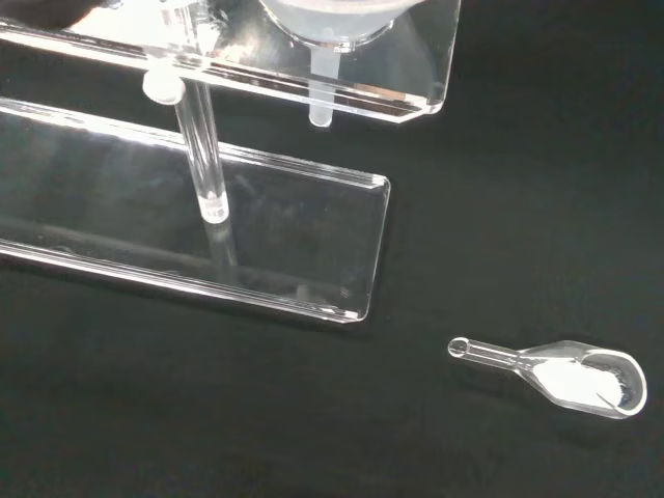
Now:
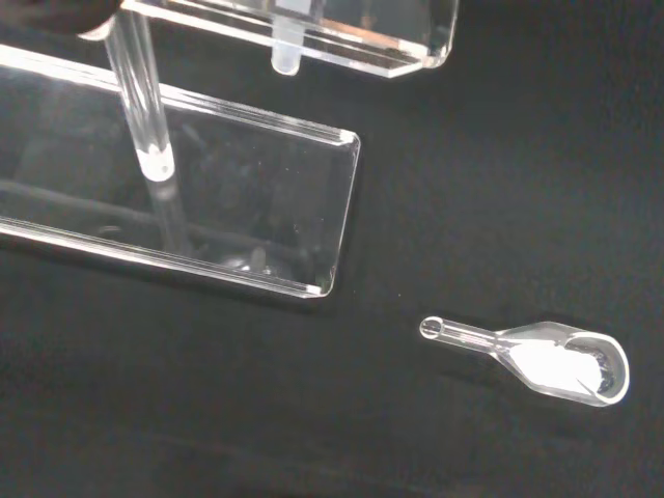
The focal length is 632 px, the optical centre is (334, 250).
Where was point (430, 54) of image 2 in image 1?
[428, 103]
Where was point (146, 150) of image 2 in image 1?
[206, 197]
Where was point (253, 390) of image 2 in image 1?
[299, 404]
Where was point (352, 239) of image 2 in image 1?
[384, 269]
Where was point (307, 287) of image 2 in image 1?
[345, 313]
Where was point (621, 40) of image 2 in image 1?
[629, 86]
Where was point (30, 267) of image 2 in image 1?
[108, 298]
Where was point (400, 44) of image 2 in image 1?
[406, 97]
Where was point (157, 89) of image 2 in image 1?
[216, 146]
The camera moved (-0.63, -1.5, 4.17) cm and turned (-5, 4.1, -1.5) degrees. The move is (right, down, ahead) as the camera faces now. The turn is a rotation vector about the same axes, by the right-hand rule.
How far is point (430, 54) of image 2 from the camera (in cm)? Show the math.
Match in image 1: (428, 103)
Lens distortion: small
Without the rotation = (428, 103) rotated by (5, -4.1, 1.5) degrees = (388, 47)
Parallax in x = 388 - 430 = -42 px
Pixels from centre = 388 - 334 = 54 px
Depth = (focal length * move right - pixels from centre * move ahead) / parallax = (632 * (-0.63) - 54 * 4.17) / (-42) = (-398.16 - 225.18) / (-42) = -623.34 / (-42) = 14.8 cm
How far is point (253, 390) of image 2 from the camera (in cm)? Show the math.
Match in image 1: (299, 404)
Lens distortion: small
Without the rotation = (299, 404) rotated by (5, -4.1, 1.5) degrees = (251, 346)
Parallax in y = 346 - 390 = -44 px
Pixels from centre = 346 - 250 = 96 px
Depth = (focal length * move down - pixels from centre * move ahead) / parallax = (632 * (-1.5) - 96 * 4.17) / (-44) = (-948 - 400.32) / (-44) = -1348.32 / (-44) = 30.6 cm
